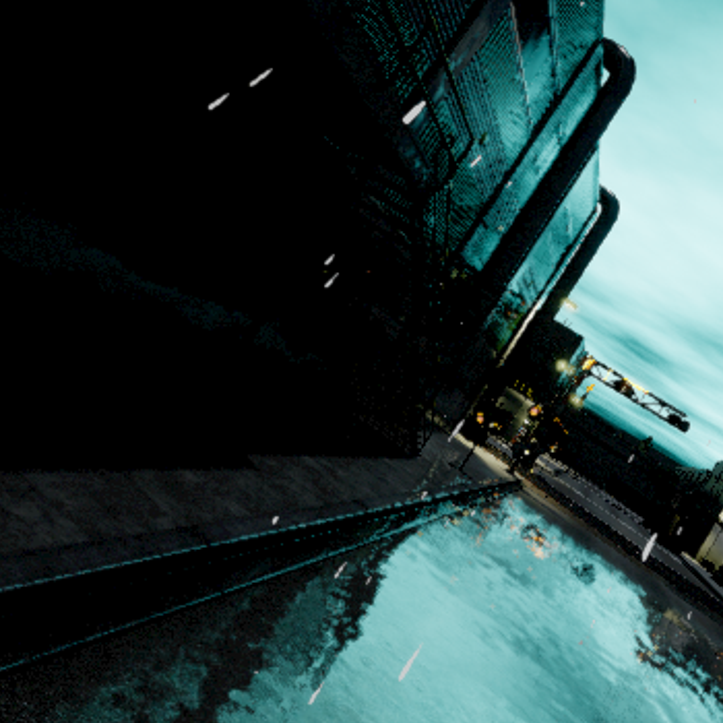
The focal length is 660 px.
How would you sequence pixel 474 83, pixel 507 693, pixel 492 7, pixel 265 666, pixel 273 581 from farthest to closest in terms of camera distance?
pixel 474 83, pixel 492 7, pixel 507 693, pixel 273 581, pixel 265 666

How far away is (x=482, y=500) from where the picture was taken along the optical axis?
2193 cm

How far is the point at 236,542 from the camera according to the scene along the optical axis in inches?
294

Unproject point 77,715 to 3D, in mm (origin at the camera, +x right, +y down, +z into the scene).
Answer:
(-1656, 2089, 4596)

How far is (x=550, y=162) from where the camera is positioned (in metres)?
24.5

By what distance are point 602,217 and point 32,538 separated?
112 feet

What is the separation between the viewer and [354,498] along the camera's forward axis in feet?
38.9

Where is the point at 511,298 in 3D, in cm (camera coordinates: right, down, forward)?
(739, -319, 3113)

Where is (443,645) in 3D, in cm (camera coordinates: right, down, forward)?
(114, 358, 897)

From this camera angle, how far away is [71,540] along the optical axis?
5.73 m

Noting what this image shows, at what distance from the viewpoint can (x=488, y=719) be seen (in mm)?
7762

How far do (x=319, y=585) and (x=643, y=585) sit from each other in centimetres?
2394

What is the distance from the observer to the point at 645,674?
1389cm

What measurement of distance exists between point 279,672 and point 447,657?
124 inches

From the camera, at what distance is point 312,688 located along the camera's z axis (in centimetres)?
633

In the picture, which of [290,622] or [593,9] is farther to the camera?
[593,9]

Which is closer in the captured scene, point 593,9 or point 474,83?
point 474,83

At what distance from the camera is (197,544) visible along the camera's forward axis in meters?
6.84

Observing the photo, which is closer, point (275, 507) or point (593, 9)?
point (275, 507)

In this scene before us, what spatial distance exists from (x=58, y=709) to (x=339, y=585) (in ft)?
15.0

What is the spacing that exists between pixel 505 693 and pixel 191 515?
4.60 metres

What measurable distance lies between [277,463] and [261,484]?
1.41m

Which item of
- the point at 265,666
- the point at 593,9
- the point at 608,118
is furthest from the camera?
the point at 608,118
